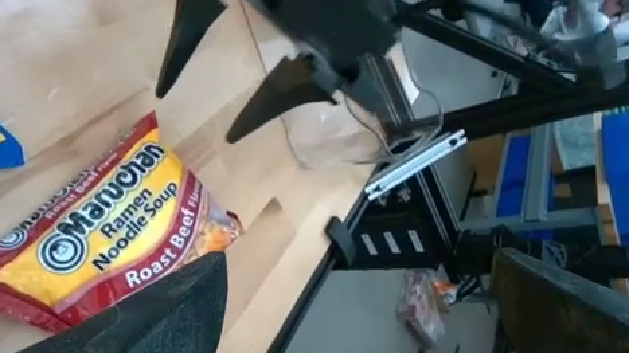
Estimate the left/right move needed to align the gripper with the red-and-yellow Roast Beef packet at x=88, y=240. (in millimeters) Left: 138 millimeters.
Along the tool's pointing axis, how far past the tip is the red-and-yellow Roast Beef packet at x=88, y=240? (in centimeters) 11.9 centimeters.
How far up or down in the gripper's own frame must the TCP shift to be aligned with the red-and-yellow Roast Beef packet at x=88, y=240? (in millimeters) Down: 49 millimeters.
